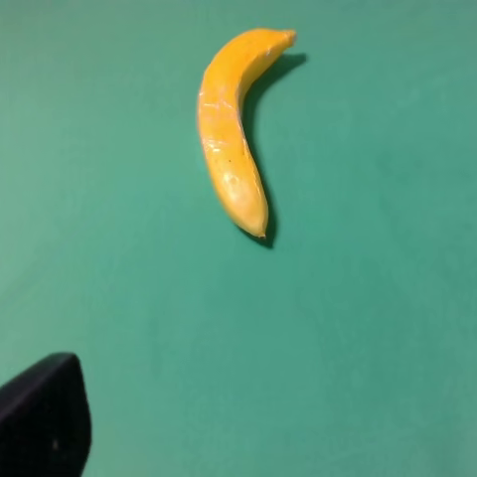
### Needed: the hand-frame displacement taking the fingertips to the banana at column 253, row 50. [centimetres]
left by 4.3cm, then up by 3.2cm, then forward by 35.7cm

